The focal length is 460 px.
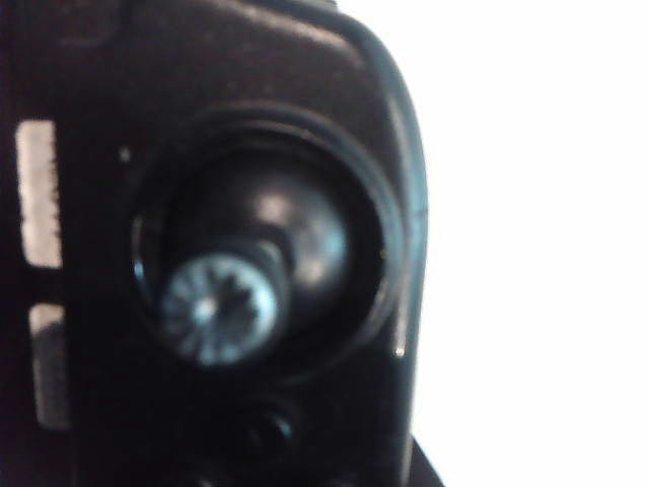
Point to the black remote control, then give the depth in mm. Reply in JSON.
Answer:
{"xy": [305, 122], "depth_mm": 64}

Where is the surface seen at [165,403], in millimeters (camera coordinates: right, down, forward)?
(-26, 25, 73)

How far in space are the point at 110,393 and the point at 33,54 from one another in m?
0.052

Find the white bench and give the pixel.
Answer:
(537, 245)

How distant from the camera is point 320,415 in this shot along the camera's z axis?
72mm

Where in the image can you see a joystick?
(218, 309)

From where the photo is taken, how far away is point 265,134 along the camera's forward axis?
0.064 metres

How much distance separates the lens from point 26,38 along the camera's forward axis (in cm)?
6.4

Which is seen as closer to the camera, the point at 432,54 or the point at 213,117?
the point at 213,117

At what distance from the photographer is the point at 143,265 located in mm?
67

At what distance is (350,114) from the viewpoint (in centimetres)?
6.4

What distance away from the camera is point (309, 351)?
2.68 inches

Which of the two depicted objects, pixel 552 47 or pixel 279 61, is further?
pixel 552 47

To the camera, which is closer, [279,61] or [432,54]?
[279,61]

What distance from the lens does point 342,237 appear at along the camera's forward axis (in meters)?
0.065

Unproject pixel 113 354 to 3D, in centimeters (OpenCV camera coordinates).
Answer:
(-3.4, 1.8, 7.3)

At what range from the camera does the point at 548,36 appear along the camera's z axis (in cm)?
8.3
